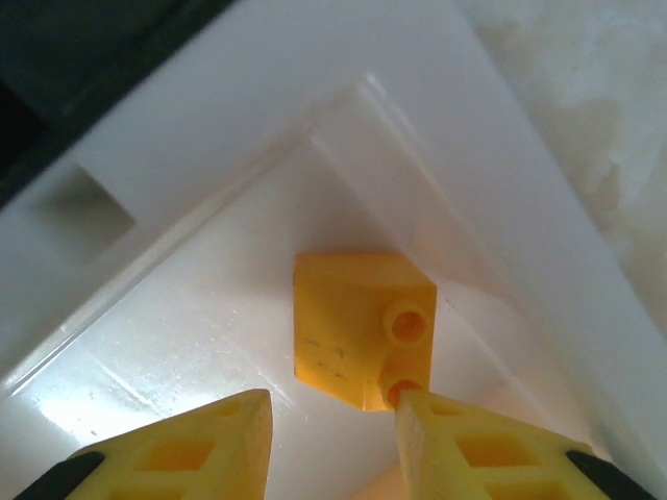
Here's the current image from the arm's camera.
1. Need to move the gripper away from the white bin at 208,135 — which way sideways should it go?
right
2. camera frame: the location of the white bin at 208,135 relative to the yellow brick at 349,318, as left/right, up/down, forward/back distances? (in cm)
left by 3.6 centimetres; up by 4.5 centimetres; forward by 1.1 centimetres
